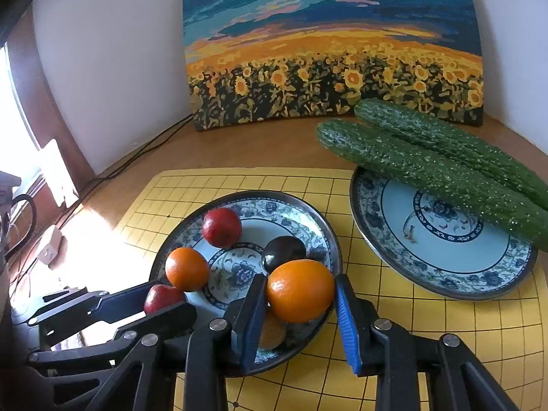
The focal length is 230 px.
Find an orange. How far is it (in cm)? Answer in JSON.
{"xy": [300, 288], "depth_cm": 10.5}
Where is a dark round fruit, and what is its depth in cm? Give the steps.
Pixel: (284, 249)
Opposite edges: (261, 260), (302, 242)
Size in pixels = √((302 - 261)² + (260 - 242)²) = 45 px
Real size ≈ 2.8 cm
Depth = focal length · real size / size in pixels = 230 · 2.8 / 45 = 14.3 cm
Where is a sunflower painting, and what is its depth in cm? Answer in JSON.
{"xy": [277, 41], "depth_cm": 26.8}
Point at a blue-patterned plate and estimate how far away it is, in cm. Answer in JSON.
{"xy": [445, 249], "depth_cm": 14.5}
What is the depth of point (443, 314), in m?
0.121
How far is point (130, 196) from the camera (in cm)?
27.4
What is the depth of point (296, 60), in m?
0.281
